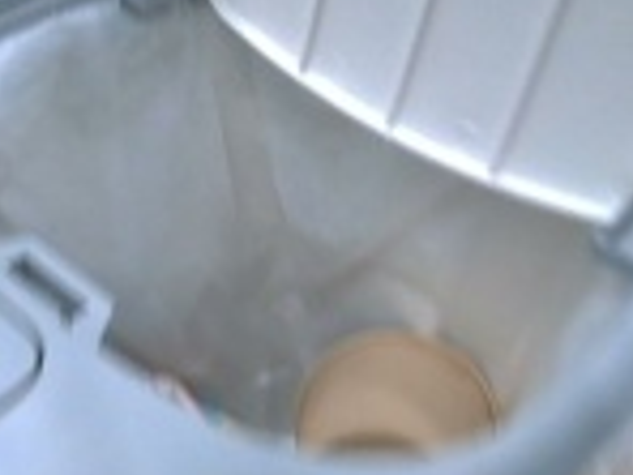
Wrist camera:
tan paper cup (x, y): <395, 391>
